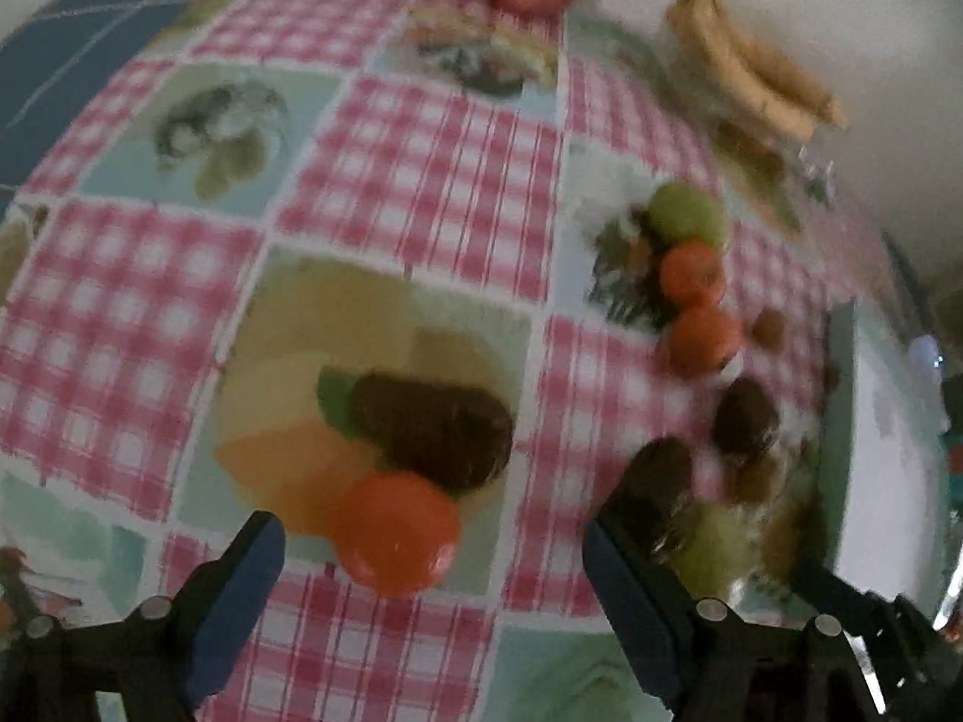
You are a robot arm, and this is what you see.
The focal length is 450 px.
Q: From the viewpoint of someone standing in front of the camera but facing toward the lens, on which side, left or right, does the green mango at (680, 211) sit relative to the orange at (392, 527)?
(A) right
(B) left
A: B
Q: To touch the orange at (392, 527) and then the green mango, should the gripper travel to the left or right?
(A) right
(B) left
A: A
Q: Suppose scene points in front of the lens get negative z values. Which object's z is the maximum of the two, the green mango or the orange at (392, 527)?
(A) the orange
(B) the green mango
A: A
